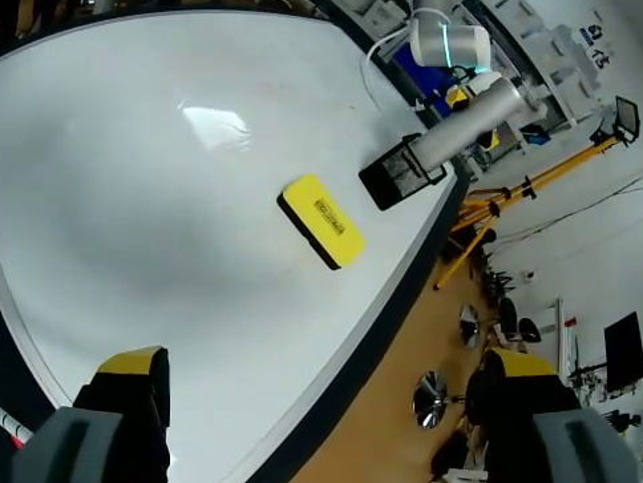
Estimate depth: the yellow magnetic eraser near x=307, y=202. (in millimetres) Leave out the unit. 309
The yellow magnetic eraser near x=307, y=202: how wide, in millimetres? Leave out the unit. 56
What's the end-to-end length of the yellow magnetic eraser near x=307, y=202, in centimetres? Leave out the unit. 10.9
